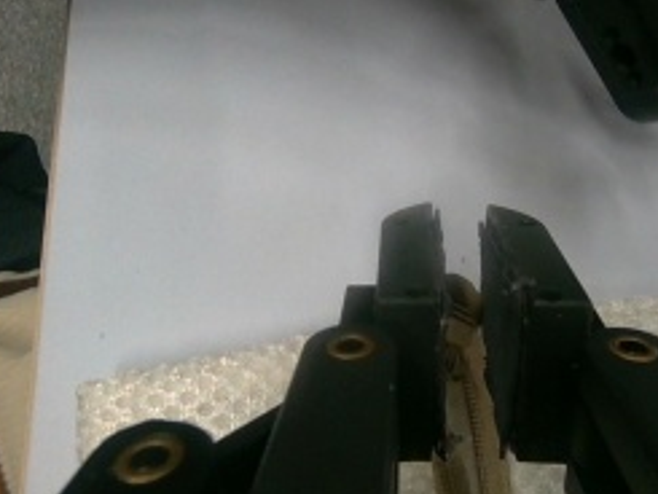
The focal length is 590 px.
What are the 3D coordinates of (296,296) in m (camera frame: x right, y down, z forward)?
(-0.007, 0.012, 0.140)

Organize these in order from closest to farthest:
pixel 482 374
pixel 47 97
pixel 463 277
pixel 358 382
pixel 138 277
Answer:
pixel 358 382 → pixel 482 374 → pixel 463 277 → pixel 138 277 → pixel 47 97

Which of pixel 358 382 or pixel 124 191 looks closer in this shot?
pixel 358 382

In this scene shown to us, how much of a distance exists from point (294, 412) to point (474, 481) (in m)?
0.066

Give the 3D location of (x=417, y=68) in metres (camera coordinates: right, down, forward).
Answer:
(0.024, -0.049, 0.156)

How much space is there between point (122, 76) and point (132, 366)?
0.078m

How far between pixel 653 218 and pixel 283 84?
102mm

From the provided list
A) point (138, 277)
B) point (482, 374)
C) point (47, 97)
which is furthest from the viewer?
point (47, 97)

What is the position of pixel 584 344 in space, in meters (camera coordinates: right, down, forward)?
(0.030, 0.012, 0.067)

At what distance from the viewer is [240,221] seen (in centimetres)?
14.7

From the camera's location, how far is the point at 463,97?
5.96 inches

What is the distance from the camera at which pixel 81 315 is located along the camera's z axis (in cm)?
14.5

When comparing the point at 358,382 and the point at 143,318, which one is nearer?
the point at 358,382

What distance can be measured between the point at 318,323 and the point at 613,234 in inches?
2.95

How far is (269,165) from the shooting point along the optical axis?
15.1 centimetres

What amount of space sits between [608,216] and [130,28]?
139 mm

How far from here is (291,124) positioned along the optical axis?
6.07 inches

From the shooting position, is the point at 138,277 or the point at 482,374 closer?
the point at 482,374

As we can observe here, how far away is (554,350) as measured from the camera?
69mm

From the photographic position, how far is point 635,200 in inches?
5.44

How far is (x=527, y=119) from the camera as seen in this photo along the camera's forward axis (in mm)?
148

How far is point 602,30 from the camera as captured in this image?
4.55 inches

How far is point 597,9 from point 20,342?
0.653ft
